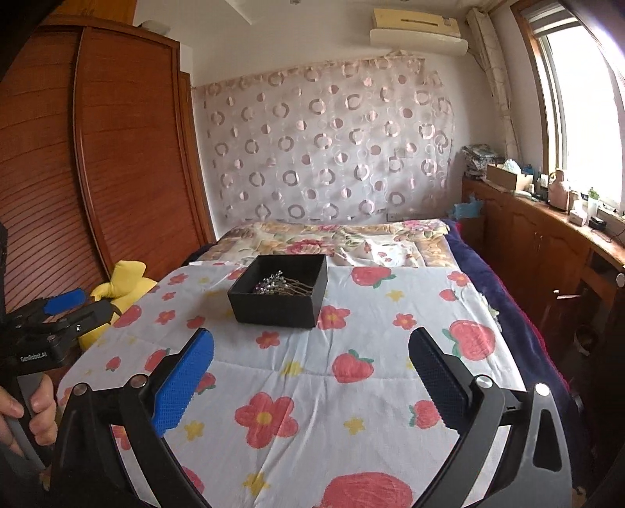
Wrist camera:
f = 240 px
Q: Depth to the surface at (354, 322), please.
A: 13.2 in
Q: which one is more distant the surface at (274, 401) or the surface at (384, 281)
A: the surface at (384, 281)
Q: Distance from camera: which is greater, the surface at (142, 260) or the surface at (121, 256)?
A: the surface at (142, 260)
